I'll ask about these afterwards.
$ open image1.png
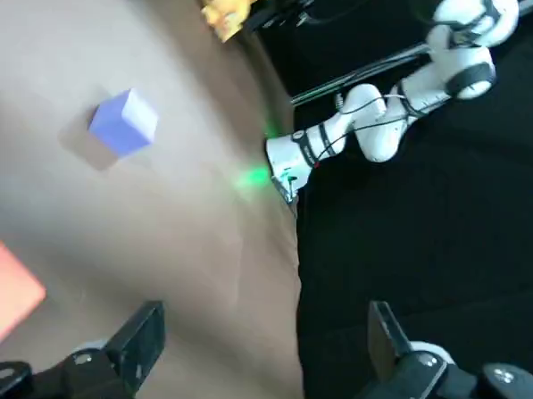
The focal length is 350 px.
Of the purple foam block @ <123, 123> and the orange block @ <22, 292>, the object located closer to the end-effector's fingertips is the orange block.
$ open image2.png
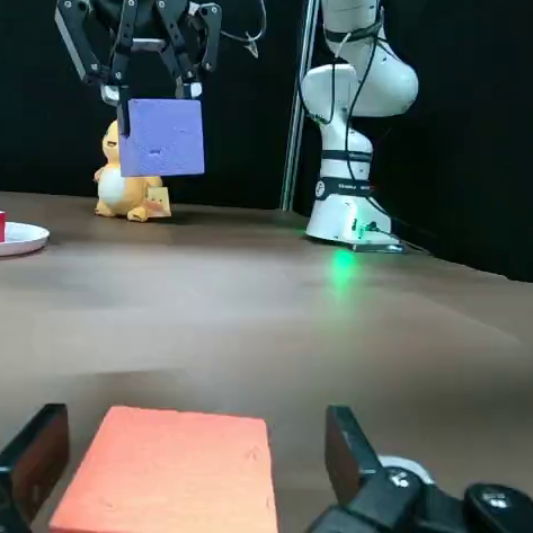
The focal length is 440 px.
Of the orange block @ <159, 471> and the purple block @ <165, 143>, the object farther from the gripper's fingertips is the purple block.
